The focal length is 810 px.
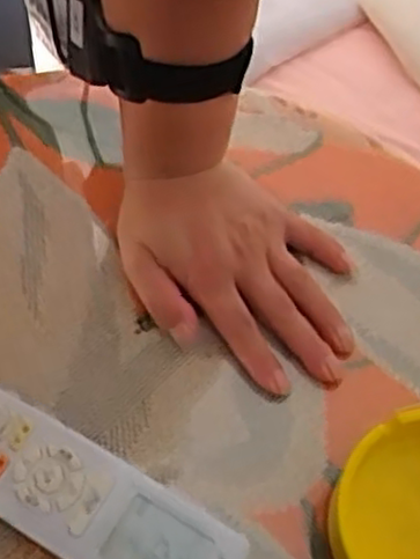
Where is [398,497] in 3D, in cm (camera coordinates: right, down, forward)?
(8.8, 10.2, 37.7)

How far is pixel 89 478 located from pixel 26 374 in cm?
7.5

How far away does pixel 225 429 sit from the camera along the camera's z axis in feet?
1.338

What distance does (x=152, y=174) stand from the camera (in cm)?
42.9

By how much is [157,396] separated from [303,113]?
0.704ft

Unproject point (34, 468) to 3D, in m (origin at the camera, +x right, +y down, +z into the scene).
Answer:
(-0.081, 0.087, 0.366)

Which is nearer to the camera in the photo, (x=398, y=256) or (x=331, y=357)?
(x=331, y=357)

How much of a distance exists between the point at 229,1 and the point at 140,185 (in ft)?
0.361

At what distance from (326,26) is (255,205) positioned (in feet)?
0.713

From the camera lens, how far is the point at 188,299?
0.430m

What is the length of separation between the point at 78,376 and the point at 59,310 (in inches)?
1.63

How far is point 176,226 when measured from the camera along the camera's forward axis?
1.419 ft

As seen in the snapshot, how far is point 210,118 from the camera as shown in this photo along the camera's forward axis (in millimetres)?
414

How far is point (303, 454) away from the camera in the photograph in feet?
1.324

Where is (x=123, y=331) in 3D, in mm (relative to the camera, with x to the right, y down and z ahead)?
(-47, 29, 434)

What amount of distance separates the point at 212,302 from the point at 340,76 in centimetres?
24.6

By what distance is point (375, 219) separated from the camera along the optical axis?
506 millimetres

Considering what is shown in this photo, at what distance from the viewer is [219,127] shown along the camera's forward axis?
424 mm

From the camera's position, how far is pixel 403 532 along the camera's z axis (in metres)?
0.374

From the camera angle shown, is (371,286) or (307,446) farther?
(371,286)
